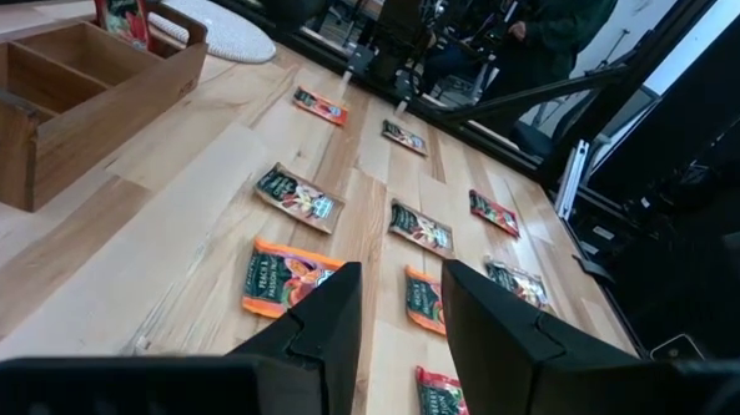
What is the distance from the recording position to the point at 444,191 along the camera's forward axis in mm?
536

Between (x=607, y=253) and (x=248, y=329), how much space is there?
2.601ft

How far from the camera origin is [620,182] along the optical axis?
2600 mm

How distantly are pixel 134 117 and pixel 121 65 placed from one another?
0.067 m

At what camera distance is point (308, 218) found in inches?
13.38

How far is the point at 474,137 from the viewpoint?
0.760m

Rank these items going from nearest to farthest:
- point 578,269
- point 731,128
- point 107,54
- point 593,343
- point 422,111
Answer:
point 593,343, point 107,54, point 578,269, point 422,111, point 731,128

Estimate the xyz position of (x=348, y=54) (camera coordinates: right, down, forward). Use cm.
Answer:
(-3.9, -28.5, 75.3)

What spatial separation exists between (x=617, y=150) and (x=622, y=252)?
2187 millimetres

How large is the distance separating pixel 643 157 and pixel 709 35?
3.411 feet

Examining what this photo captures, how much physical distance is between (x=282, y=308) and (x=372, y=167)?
0.262 metres

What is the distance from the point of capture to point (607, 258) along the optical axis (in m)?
0.800

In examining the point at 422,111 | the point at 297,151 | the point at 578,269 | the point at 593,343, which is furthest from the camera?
the point at 422,111

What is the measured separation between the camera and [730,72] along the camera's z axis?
88.73 inches

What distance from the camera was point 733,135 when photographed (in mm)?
2219

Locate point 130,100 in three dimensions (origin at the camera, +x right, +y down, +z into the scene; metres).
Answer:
(-0.170, -0.076, 0.285)

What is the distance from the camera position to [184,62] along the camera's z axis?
363 millimetres

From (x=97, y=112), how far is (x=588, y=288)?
547 mm

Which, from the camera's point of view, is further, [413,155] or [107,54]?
[413,155]

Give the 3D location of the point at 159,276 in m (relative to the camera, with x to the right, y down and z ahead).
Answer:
(-0.123, 0.040, 0.234)

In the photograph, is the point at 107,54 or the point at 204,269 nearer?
the point at 204,269

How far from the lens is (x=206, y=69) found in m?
0.473

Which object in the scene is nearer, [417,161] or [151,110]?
[151,110]
